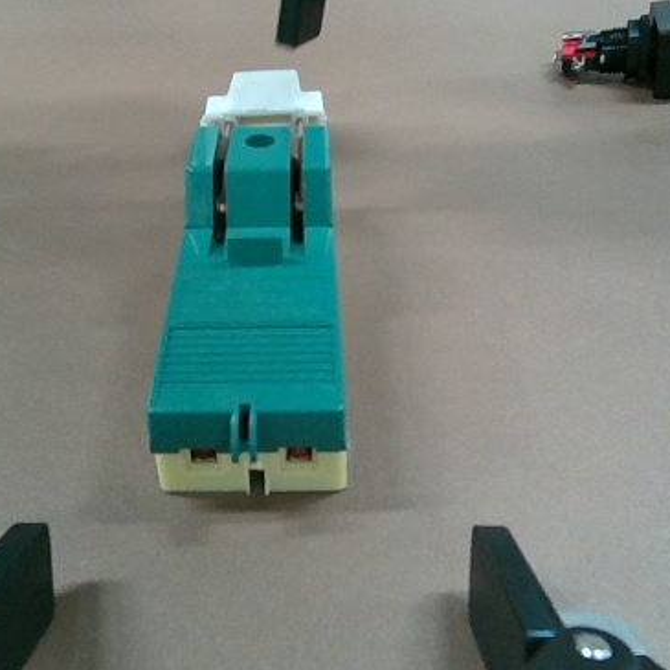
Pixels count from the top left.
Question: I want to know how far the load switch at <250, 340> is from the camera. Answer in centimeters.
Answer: Roughly 16.5 centimeters

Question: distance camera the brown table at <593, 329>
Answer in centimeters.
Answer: Roughly 21.4 centimeters

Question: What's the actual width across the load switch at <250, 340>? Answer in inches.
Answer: Roughly 1.6 inches

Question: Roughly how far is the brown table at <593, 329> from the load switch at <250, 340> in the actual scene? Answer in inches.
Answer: Roughly 4.4 inches

